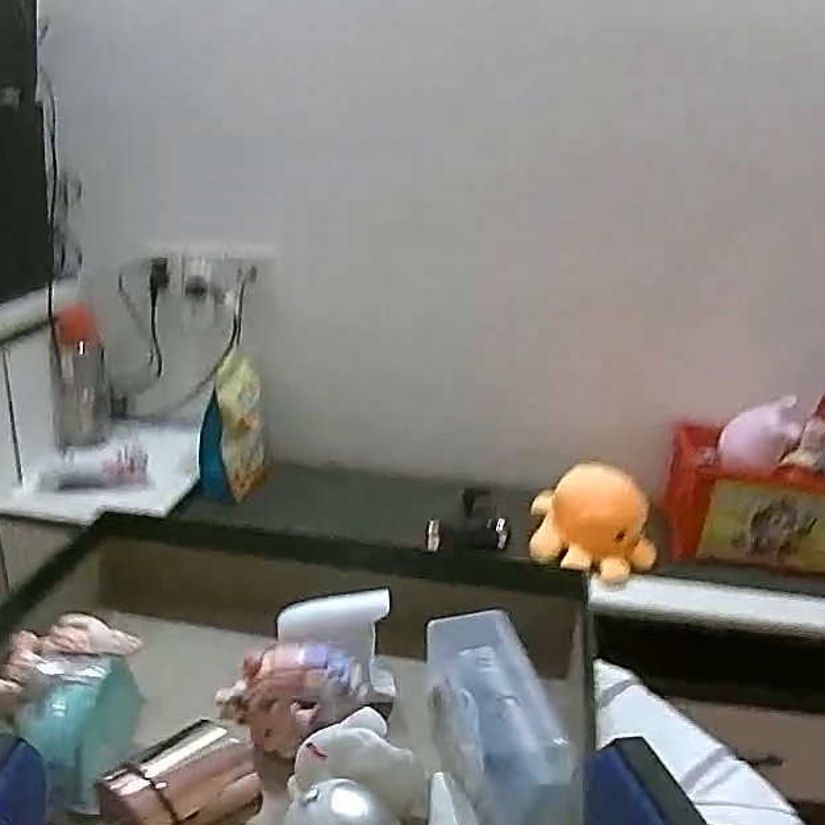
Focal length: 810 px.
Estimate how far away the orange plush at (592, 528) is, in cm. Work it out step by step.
Actual size: about 15.0 cm
Endpoints: (592, 463), (592, 567)
Size in pixels = 567 - 463 = 104 px
Distance = focal length * actual size / size in pixels = 810 * 15.0 / 104 = 116.8 cm
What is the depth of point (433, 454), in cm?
143.5
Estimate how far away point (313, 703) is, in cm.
33.3
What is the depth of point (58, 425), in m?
1.43
